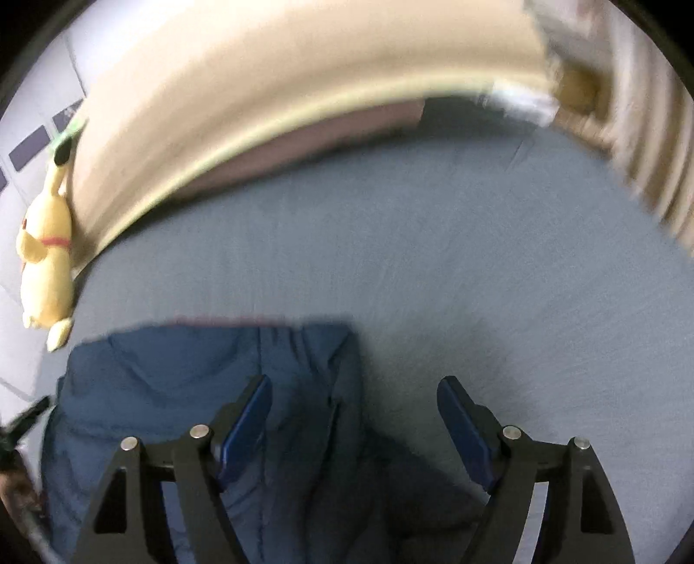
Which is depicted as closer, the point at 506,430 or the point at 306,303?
the point at 506,430

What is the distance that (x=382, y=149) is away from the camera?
0.370m

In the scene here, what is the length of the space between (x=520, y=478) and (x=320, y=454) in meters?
0.121

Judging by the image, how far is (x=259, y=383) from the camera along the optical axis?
10.8cm

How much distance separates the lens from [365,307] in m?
0.206

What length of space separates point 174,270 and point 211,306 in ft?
0.362

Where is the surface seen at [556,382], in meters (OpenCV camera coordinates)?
(0.142, 0.054, 0.138)

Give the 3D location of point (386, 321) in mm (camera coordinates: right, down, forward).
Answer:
(27, 13, 196)

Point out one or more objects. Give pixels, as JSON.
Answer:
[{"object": "garment", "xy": [187, 369]}]

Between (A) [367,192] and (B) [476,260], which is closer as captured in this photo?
(B) [476,260]

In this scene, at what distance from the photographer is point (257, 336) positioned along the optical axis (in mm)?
200

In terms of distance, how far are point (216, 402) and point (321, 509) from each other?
0.348 ft

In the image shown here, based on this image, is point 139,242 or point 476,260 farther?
point 139,242

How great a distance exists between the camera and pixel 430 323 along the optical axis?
0.187 meters

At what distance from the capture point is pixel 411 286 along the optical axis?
20.9 cm

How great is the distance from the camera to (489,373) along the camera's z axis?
0.155 m

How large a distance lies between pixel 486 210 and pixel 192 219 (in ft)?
1.350

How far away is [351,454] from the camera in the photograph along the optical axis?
0.143m
